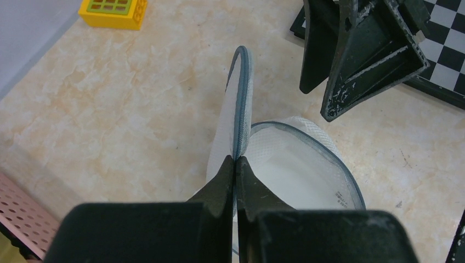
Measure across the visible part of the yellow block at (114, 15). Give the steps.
Physical size ~ 10.5 cm
Edges: (79, 15), (143, 15)
Size in the image = 143 - 79 = 64 px
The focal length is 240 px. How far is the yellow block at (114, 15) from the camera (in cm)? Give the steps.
Depth = focal length * physical size / size in the image = 240 * 10.5 / 64 = 39.4 cm
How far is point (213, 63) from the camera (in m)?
0.405
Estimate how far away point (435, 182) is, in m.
0.341
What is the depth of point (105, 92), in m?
0.396
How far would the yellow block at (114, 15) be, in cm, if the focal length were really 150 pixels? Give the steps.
Depth = focal length * physical size / size in the image = 150 * 10.5 / 64 = 24.6 cm
